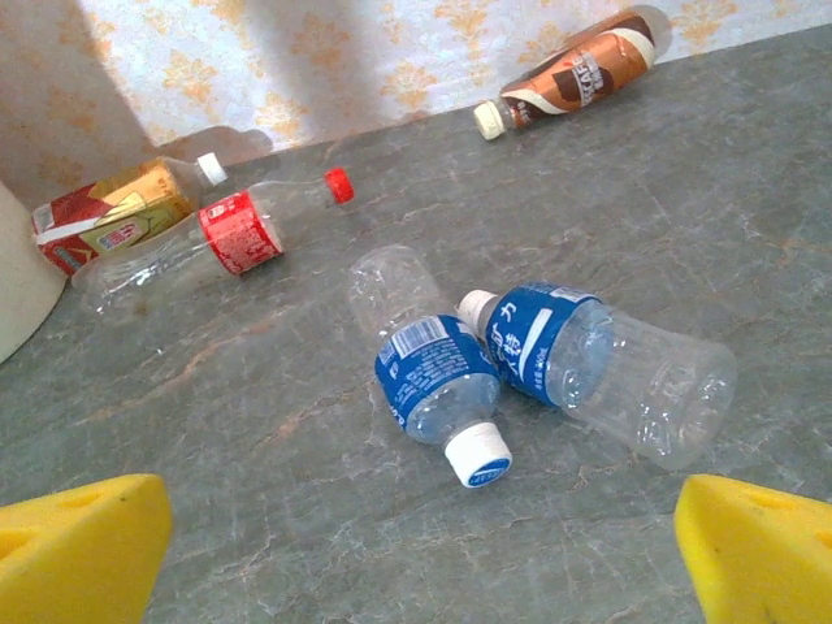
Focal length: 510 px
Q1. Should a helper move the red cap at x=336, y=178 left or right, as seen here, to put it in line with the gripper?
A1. right

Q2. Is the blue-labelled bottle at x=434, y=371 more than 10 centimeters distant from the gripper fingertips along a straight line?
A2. Yep

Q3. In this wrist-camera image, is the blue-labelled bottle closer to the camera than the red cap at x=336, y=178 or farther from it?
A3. closer

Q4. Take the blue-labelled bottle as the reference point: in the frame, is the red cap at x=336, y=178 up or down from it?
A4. up

